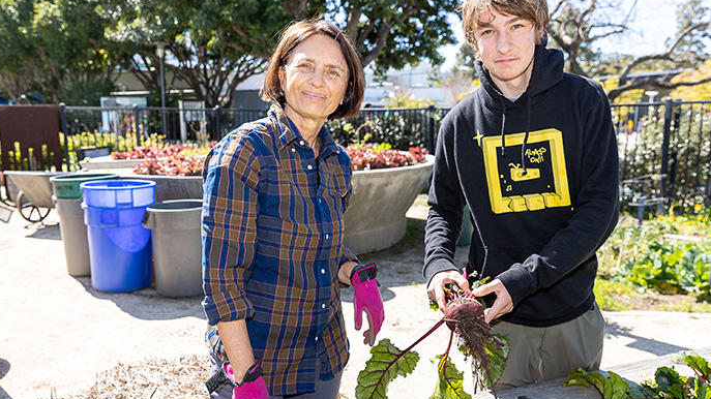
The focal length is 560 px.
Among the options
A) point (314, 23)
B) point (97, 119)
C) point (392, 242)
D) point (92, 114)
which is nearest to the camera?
point (314, 23)

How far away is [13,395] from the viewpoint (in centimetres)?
351

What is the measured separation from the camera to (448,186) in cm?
209

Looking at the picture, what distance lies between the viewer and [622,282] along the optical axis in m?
5.63

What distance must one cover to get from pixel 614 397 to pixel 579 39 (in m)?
19.9

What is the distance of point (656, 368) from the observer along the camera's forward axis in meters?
2.10

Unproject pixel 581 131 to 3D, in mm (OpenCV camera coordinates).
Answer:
(725, -217, 1793)

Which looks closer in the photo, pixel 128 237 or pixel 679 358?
pixel 679 358

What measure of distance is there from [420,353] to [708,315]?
106 inches

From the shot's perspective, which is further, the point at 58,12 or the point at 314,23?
the point at 58,12

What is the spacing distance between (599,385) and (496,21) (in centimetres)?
122

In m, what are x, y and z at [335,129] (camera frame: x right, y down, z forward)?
(-0.44, -1.56, 12.55)

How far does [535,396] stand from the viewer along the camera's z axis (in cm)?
188

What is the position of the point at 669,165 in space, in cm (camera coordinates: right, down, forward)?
(564, -60, 1000)

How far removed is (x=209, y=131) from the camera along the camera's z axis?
1456 cm

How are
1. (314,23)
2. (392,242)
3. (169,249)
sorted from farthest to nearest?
(392,242), (169,249), (314,23)

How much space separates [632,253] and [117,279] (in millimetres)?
5508

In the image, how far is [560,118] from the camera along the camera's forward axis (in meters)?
1.82

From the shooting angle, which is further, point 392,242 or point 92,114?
point 92,114

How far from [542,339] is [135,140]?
12.9 m

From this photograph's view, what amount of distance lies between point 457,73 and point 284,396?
195 ft

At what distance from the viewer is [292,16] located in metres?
16.2

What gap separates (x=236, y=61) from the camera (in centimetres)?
2792
